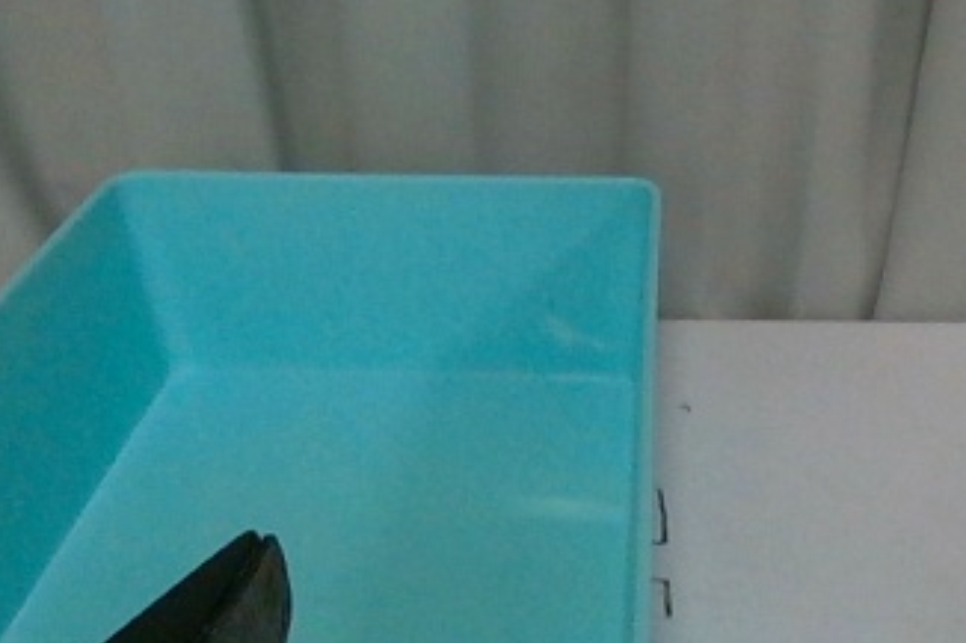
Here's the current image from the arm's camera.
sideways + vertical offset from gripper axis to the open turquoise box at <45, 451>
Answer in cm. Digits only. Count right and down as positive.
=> [-23.8, 21.2]
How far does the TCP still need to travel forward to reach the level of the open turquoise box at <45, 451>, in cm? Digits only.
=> 28.7
